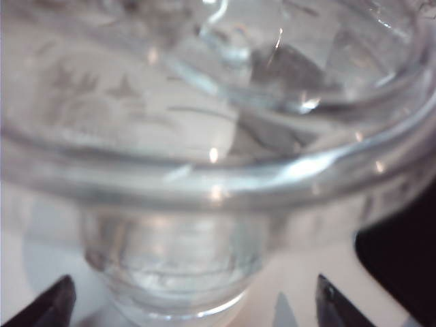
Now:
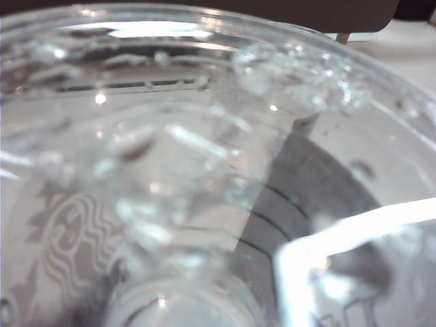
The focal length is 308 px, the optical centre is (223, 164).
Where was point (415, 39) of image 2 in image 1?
out of view
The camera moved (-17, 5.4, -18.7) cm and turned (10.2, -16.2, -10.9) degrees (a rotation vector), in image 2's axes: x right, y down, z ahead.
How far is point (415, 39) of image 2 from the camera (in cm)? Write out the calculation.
In image 1: out of view, so can't triangulate
Estimated depth: about 76.6 cm
